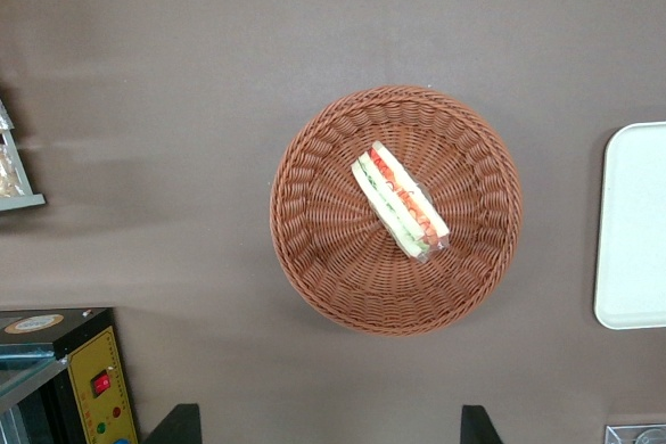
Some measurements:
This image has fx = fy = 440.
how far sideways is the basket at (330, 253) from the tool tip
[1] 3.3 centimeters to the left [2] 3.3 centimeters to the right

1

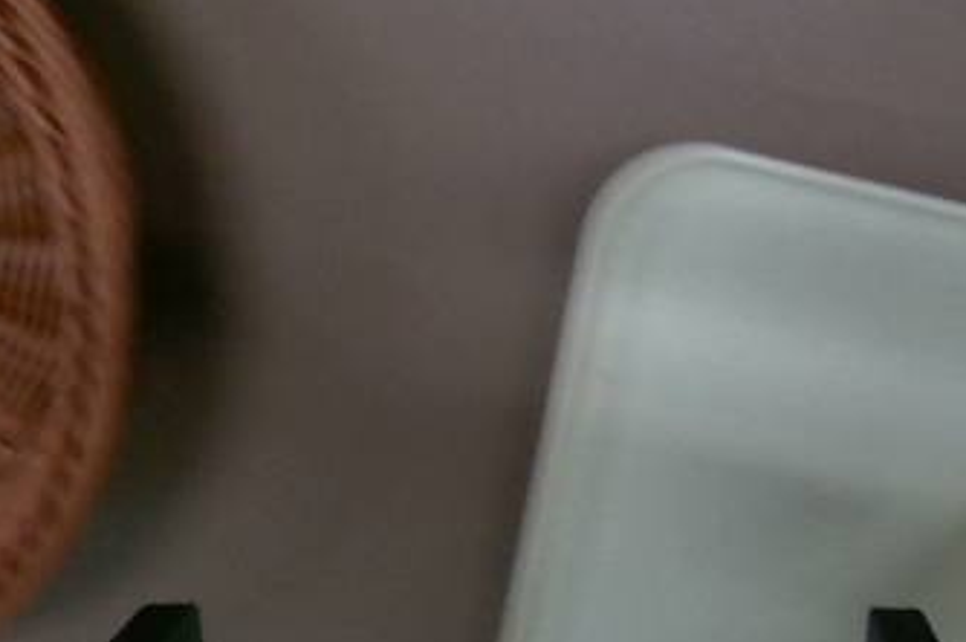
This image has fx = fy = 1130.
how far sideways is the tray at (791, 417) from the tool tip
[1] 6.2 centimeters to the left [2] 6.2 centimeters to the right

2

